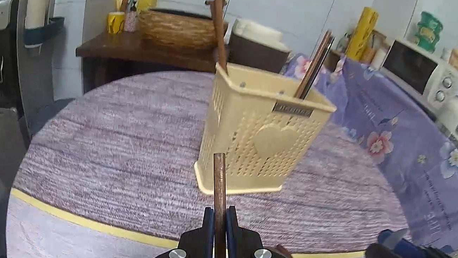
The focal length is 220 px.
the cream utensil holder at pixel (x=263, y=129) measured width: 13.5 cm
the woven basin at pixel (x=173, y=28)/the cream utensil holder at pixel (x=263, y=129) closer to camera: the cream utensil holder
